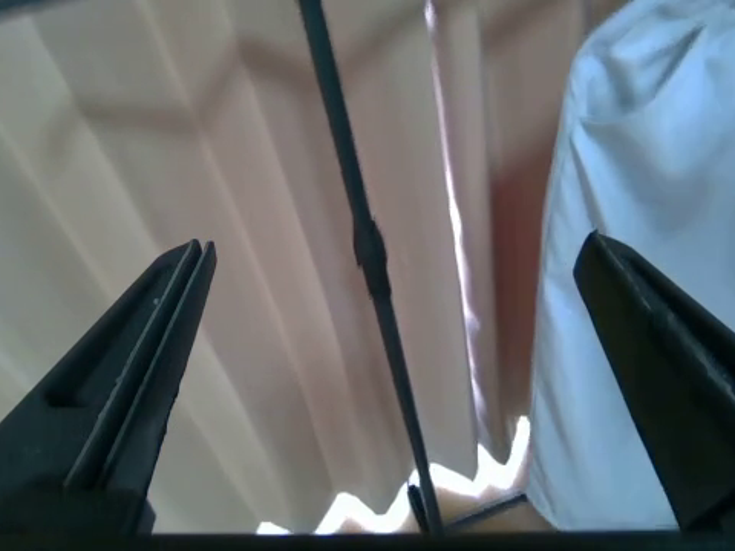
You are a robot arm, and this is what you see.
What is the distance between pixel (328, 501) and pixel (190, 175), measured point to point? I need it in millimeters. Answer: 807
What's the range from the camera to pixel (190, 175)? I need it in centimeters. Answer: 61.3
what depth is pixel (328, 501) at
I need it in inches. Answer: 43.6
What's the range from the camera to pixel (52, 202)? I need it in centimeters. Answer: 58.2
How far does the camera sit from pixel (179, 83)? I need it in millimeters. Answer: 569
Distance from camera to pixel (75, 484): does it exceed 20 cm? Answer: nope
